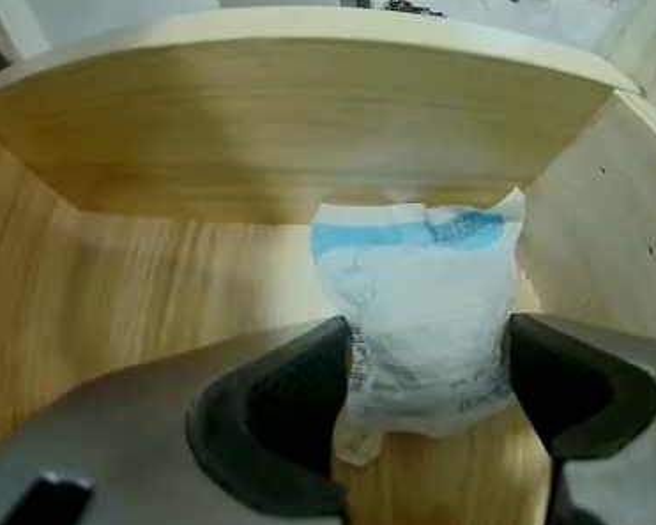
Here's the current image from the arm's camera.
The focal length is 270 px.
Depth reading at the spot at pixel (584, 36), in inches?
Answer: 42.5
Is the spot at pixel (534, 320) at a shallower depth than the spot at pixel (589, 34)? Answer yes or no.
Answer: yes
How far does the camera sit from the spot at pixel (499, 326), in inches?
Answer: 3.1
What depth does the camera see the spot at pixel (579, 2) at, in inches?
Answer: 49.0
